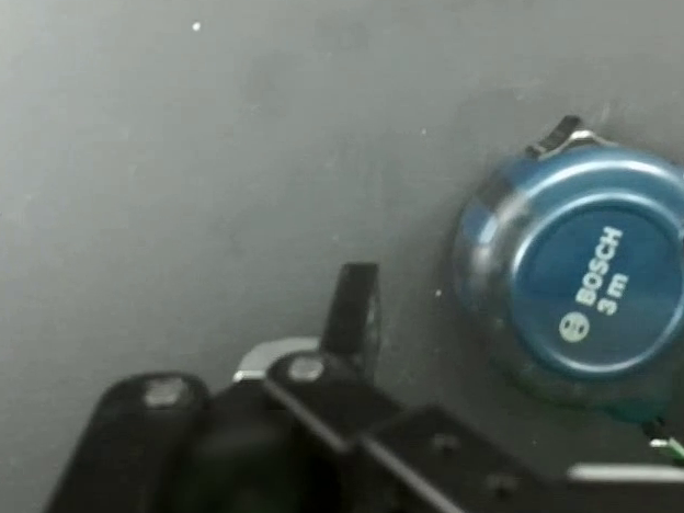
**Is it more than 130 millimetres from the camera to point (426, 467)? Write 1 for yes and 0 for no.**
0

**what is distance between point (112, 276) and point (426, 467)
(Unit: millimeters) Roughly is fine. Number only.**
141

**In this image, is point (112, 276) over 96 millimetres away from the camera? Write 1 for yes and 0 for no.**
1

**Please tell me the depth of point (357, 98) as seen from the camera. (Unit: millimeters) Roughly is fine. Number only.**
197

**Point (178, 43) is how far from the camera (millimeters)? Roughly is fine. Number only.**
197

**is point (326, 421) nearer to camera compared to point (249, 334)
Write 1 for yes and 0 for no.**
1

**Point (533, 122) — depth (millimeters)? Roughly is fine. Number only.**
195

